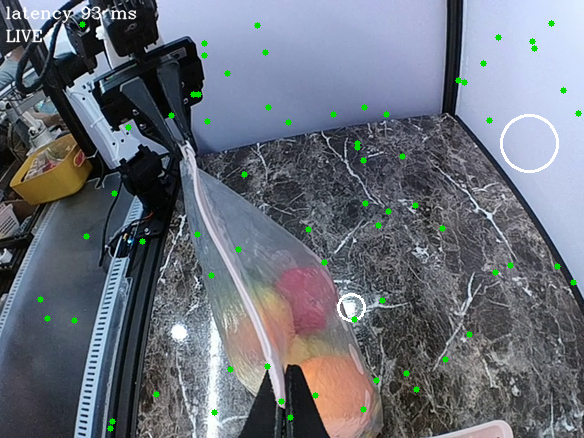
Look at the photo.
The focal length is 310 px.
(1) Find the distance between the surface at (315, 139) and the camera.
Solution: 72.8 cm
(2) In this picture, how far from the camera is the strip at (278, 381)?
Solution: 8.0 cm
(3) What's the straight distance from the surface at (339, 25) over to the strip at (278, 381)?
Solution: 72.2 cm
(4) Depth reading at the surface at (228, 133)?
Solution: 79.1 cm
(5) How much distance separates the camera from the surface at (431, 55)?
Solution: 65.0 cm
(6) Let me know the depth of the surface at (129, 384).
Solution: 40.3 cm
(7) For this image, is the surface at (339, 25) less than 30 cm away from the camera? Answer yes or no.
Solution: no
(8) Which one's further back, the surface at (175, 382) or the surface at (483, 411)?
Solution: the surface at (175, 382)
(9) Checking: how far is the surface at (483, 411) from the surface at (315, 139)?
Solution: 64.3 cm
